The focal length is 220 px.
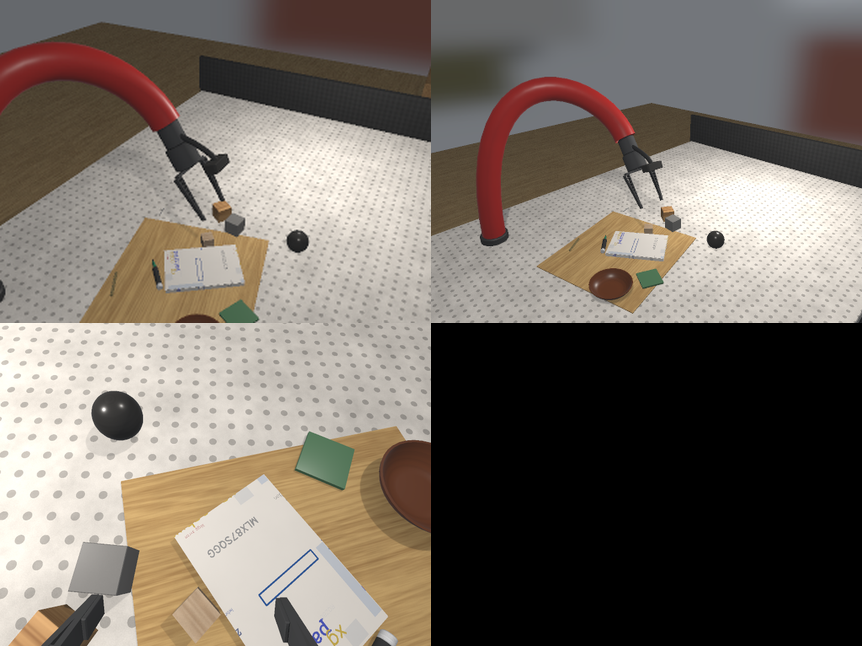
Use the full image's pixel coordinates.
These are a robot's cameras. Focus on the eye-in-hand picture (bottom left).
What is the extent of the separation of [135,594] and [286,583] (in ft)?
0.490

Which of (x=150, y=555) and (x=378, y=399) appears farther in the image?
(x=378, y=399)

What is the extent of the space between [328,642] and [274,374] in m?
0.347

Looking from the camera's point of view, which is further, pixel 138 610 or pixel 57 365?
pixel 57 365

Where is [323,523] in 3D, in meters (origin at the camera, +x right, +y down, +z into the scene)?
(0.124, 0.045, 0.255)

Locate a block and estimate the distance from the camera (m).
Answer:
(196,614), 0.188 m

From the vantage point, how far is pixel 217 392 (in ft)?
1.067

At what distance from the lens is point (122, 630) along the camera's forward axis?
0.682 feet

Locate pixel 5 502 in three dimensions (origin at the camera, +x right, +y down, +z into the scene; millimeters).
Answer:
(-235, 20, 248)

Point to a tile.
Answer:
(325, 461)

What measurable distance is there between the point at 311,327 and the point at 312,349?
58 mm

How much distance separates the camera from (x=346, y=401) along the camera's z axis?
33.2 cm

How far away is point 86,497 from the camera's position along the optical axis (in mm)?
255

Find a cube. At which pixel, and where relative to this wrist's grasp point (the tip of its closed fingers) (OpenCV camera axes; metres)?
(104, 569), offset (-0.082, 0.012, 0.077)

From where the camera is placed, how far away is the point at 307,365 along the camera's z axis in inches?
14.01

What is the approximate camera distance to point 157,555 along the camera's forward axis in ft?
0.762

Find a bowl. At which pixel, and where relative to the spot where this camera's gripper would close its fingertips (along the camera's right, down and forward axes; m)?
(408, 481), offset (0.255, -0.065, 0.167)

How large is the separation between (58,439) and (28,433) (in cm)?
3.9

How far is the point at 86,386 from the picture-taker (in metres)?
0.317

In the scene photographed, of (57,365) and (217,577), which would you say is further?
(57,365)

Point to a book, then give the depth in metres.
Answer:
[273, 563], 0.225 metres

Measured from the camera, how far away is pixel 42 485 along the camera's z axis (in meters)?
0.257

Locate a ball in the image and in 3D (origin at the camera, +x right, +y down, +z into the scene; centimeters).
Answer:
(117, 415), at (-10.7, -7.5, 24.0)
